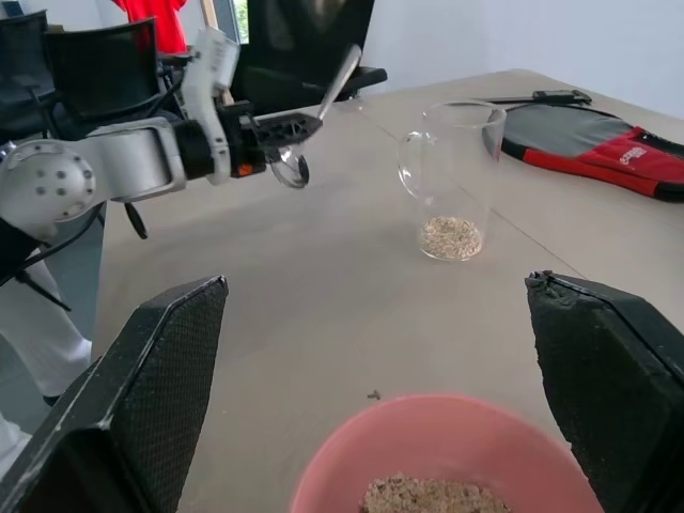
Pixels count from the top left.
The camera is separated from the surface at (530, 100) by 663 millimetres.
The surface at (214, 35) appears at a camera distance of 316 millimetres.
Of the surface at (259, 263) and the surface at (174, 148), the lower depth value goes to the surface at (174, 148).
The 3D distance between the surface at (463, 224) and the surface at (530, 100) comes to 424 millimetres.
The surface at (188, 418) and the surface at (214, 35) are 316 millimetres apart.
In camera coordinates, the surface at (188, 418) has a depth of 75 millimetres.
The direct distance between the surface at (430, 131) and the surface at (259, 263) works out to 181 millimetres.
